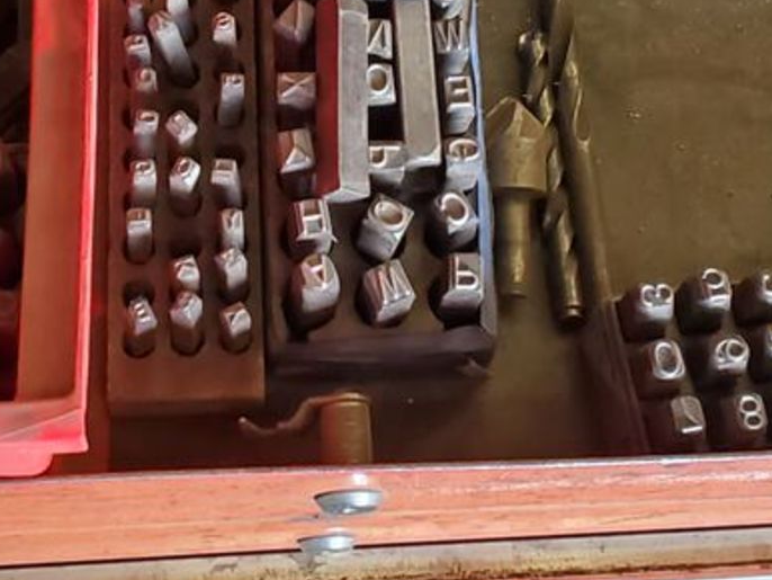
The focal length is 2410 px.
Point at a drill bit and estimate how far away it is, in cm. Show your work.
Position in the image: (555, 186)
Edge pixels: (531, 28), (572, 329)
Size in pixels = √((572 − 531)² + (329 − 28)²) = 304 px
Physical size ≈ 11.6 cm
Depth = focal length × physical size / size in pixels = 2410 × 11.6 / 304 = 92.0 cm
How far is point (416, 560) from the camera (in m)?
0.91
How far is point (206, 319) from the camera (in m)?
0.86
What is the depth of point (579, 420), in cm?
89.9
